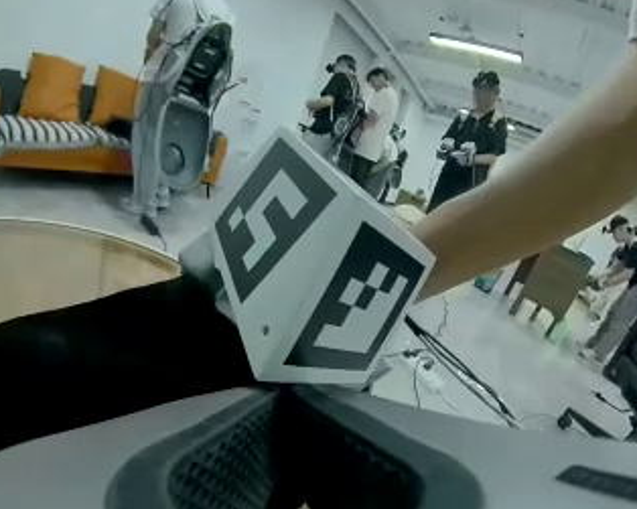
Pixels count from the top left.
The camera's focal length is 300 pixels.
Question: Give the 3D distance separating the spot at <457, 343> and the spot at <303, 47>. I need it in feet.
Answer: ~11.4 feet

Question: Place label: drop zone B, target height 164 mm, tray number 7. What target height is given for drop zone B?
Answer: The target height for drop zone B is 164 mm.

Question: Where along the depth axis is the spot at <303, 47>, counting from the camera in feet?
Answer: ~10.5 feet

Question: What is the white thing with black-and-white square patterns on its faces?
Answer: A cube with fiducial markers

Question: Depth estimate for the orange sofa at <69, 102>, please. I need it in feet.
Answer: ~4.8 feet

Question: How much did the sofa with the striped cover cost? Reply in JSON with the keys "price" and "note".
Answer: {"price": null, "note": "The photo can't show what the sofa cost."}

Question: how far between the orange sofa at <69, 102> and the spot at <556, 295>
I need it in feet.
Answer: ~14.2 feet

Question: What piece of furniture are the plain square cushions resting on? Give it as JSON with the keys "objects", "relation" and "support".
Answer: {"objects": "cushions", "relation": "on", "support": "sofa"}

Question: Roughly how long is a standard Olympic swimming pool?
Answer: An Olympic swimming pool is 50 metres long.

